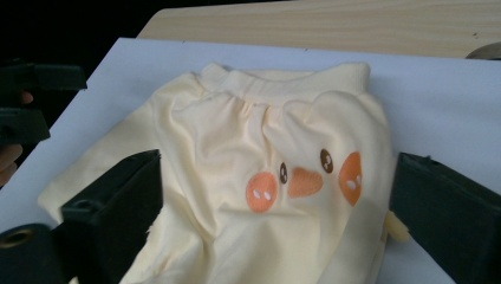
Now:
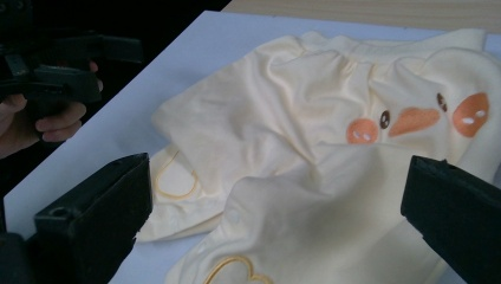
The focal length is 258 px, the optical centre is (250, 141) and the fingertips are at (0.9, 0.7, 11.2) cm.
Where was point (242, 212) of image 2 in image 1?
out of view
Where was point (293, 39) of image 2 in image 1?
[191, 78]
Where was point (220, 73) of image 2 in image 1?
[119, 128]
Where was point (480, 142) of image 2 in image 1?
[358, 214]
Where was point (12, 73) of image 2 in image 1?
out of view
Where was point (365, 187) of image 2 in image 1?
[256, 274]
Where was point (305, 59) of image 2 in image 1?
[199, 106]
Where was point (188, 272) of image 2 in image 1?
out of view
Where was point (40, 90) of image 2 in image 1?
out of view
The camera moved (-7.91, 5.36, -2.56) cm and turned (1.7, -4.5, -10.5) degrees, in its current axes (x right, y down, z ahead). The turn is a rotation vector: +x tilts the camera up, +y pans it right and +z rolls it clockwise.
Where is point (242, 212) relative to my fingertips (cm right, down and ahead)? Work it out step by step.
In image 1: out of view, so can't triangulate
Estimated depth ≈ 17.1 cm
Right of the camera = (x − centre x) × depth / focal length = (242 − 250) × 17.1 / 258 = -0.5 cm
Down from the camera = (y − centre y) × depth / focal length = (212 − 141) × 17.1 / 258 = 4.7 cm
Offset = (right, down, depth) − fingertips = (-0.5, 4.7, 17.1) − (0.9, 0.7, 11.2) = (-1.4, 4.0, 5.9) cm
Between the fingers? no
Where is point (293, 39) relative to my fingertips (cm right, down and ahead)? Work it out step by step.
In image 1: (191, 78)
Lens distortion: small
Without the rotation = (191, 78) rotated by (-1.7, 4.5, 10.5) degrees = (224, 79)
Parallax in x = 224 − 293 = -69 px
Pixels from centre = 224 − 250 = -26 px
Depth = (focal length × move right − pixels from centre × move ahead) / parallax = (258 × (-7.91) − (-26) × (-2.56)) / (-69) = (-2040.78 − 66.56) / (-69) = -2107.34 / (-69) = 30.5 cm
Right of the camera = (x − centre x) × depth / focal length = (293 − 250) × 30.5 / 258 = 5.1 cm
Down from the camera = (y − centre y) × depth / focal length = (39 − 141) × 30.5 / 258 = -12.1 cm
Offset = (right, down, depth) − fingertips = (5.1, -12.1, 30.5) − (0.9, 0.7, 11.2) = (4.2, -12.8, 19.3) cm
Between the fingers? no
